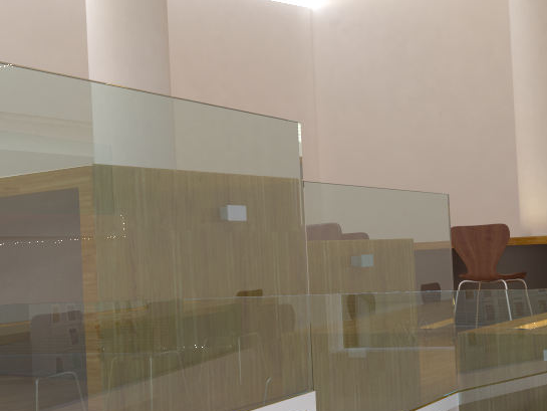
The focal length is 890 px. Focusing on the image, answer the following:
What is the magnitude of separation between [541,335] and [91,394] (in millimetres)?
1913

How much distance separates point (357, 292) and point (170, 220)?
917mm

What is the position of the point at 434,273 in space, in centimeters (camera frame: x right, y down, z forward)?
(60, 25, 329)

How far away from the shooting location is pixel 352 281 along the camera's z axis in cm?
275

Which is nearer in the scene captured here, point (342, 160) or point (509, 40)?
point (509, 40)

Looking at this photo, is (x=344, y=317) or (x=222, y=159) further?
(x=344, y=317)

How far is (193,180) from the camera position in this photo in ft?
6.97

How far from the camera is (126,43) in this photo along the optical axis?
4692 mm

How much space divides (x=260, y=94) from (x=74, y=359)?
692 centimetres

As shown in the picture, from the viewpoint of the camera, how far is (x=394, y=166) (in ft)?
28.5

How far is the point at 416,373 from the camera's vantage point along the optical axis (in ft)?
10.2

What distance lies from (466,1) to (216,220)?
6.66m

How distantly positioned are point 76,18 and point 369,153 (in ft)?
10.8

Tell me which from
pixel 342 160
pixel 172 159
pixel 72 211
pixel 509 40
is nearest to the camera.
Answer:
pixel 72 211

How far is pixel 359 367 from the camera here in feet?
9.03

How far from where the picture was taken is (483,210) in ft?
26.6

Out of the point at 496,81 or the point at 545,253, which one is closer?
the point at 545,253

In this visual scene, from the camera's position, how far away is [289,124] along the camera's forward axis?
2.51 m

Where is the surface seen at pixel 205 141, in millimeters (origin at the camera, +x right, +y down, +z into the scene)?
(-164, -155, 2176)

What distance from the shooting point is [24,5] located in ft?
21.3

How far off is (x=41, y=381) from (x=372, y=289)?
139cm

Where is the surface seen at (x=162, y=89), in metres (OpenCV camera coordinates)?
(-0.59, -0.61, 4.78)

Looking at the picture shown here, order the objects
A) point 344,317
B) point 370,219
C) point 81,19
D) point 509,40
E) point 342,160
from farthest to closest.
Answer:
point 342,160 → point 509,40 → point 81,19 → point 370,219 → point 344,317
